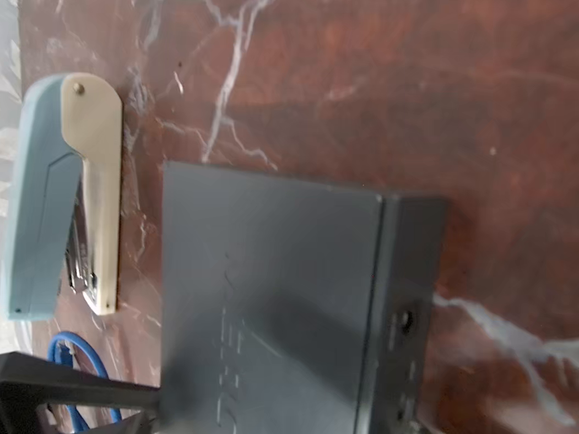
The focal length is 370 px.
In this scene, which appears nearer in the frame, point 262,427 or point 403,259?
point 403,259

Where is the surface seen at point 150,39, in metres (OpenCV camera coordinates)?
(-0.077, -0.091, 0.202)

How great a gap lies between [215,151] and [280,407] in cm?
10.3

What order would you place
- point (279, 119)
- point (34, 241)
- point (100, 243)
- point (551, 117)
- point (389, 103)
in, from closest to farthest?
point (551, 117)
point (389, 103)
point (279, 119)
point (34, 241)
point (100, 243)

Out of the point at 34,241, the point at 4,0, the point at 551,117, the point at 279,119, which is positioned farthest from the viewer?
the point at 4,0

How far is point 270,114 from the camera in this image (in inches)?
5.50

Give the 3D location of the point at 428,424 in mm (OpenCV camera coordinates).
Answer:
(38, 53, 103)

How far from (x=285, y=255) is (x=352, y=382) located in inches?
1.32

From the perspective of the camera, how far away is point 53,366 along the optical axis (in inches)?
6.23

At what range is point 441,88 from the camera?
9.6 centimetres

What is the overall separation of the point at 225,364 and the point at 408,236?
76 mm

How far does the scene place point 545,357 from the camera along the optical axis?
0.275 ft

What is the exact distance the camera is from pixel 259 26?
140 mm

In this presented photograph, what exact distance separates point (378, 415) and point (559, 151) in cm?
6.6

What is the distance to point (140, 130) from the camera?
8.56 inches

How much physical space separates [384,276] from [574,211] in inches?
1.56

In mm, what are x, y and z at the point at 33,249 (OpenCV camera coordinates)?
(-155, 18, 216)

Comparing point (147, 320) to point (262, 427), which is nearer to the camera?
point (262, 427)

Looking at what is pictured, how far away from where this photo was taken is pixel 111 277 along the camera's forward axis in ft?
0.829

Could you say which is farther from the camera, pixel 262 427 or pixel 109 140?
pixel 109 140

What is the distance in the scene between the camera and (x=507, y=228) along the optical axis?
87mm

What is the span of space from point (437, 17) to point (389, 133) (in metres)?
0.028

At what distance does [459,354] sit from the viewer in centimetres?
9.6
